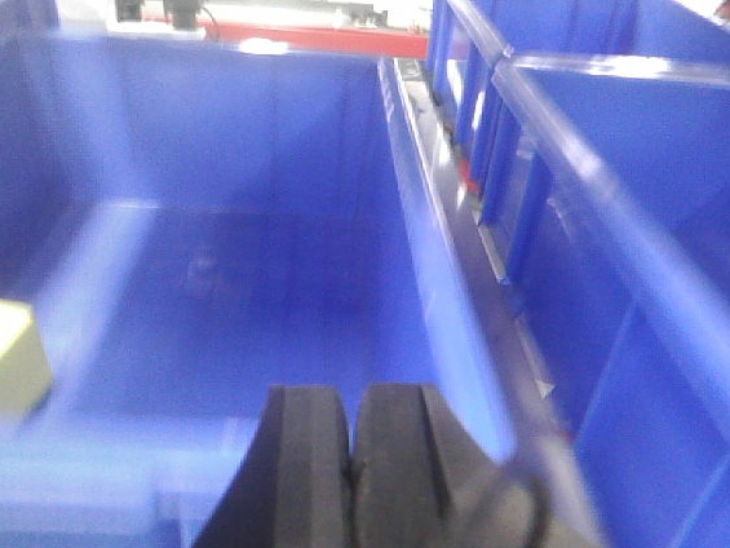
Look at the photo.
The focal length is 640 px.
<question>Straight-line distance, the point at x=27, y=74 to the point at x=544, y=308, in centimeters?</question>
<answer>48.3 centimeters.</answer>
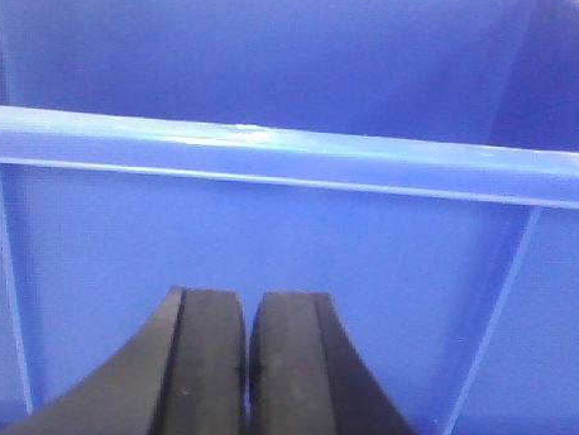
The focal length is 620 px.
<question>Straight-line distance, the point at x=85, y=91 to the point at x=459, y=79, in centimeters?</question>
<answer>32.1 centimeters.</answer>
